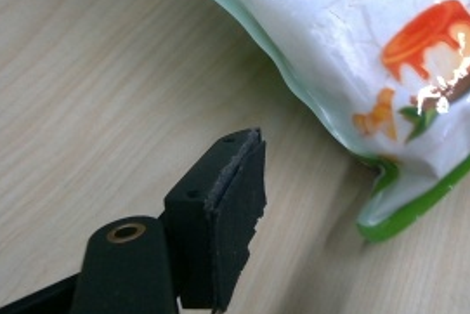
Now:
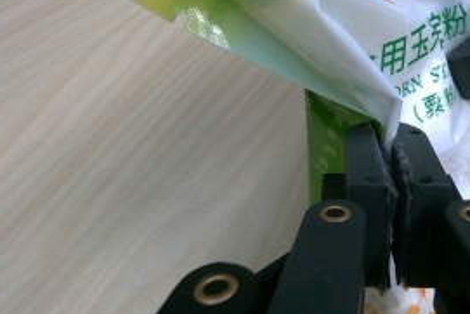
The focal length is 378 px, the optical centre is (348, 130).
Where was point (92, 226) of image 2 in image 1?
[114, 120]
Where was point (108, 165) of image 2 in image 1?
[125, 67]
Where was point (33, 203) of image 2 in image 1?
[56, 97]
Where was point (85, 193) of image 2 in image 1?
[105, 91]
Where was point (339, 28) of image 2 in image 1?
out of view
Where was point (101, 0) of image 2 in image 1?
out of view
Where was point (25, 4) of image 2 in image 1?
out of view
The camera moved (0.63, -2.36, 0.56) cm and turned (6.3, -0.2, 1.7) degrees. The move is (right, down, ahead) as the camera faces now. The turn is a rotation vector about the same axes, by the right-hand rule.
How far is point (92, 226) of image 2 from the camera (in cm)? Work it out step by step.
Match in image 1: (114, 120)
Lens distortion: small
Without the rotation = (114, 120) rotated by (-6.3, 0.2, -1.7) degrees = (115, 169)
Shift in y = 169 - 226 = -57 px
Pixels from centre = 169 - 130 = 39 px
Depth = (focal length · move down - pixels from centre · move ahead) / shift = (378 · (-2.36) - 39 · 0.56) / (-57) = (-892.08 - 21.84) / (-57) = -913.92 / (-57) = 16.0 cm
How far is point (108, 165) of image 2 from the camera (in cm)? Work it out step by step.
Match in image 1: (125, 67)
Lens distortion: small
Without the rotation = (125, 67) rotated by (-6.3, 0.2, -1.7) degrees = (128, 116)
Shift in y = 116 - 165 = -49 px
Pixels from centre = 116 - 130 = -14 px
Depth = (focal length · move down - pixels from centre · move ahead) / shift = (378 · (-2.36) - (-14) · 0.56) / (-49) = (-892.08 - (-7.84)) / (-49) = -884.24 / (-49) = 18.0 cm
